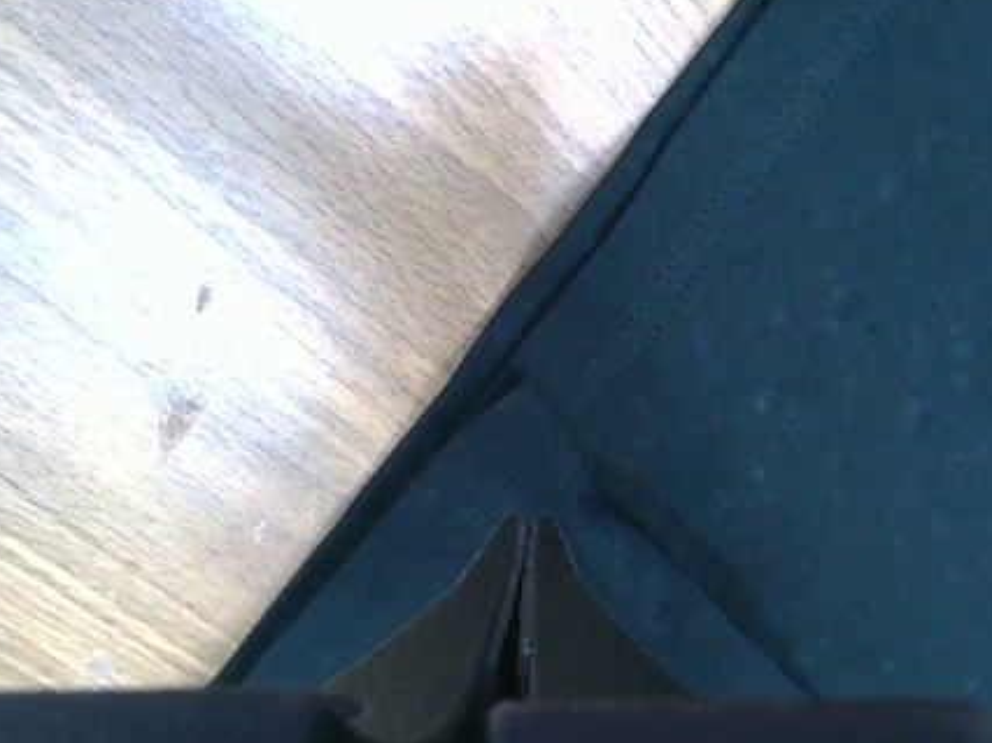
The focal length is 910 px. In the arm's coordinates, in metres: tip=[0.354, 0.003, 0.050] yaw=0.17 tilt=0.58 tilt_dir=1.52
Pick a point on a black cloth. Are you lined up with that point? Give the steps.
Black cloth: at (897, 385)
Going straight down, the gripper lands at: (507, 466)
Error right in the image ≈ 0.081 m
Error up in the image ≈ 0.015 m
Image right, in the arm's axes = (cos(yaw), sin(yaw)) = (cos(0.17), sin(0.17)) = (0.986, 0.169)
Image up, in the arm's axes = (-sin(yaw), cos(yaw)) = (-0.169, 0.986)
Move = error right * image right + error up * image up = 0.081 * (0.986, 0.169) + 0.015 * (-0.169, 0.986) = (0.077, 0.028) m
Goal = tip + move = (0.354, 0.003) + (0.077, 0.028) = (0.431, 0.031) m
Distance to move = sqrt(0.077^2 + 0.028^2) = 0.082 m
Lined up (within 0.02 m)? 0.082 >= 0.02, so no
